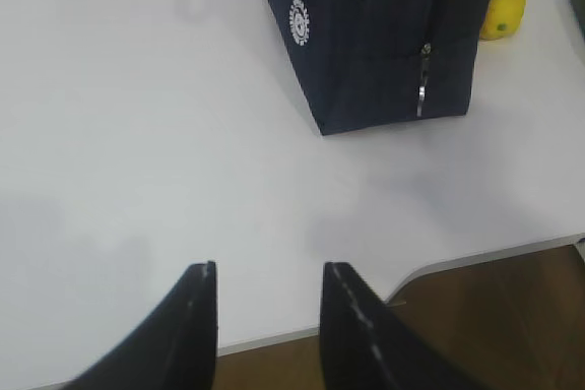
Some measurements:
Give the along-axis distance from the fingertip plane to the lemon. Answer in m. Tell me briefly.
0.376 metres more.
What left/right and up/down correction puts the lemon dead ahead of the jaws, in m? Tell me briefly.
0.213 metres right and 0.046 metres up should do it.
Report fingertip-to-bag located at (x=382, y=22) range. Answer in m. Tell me briefly.
About 0.250 metres.
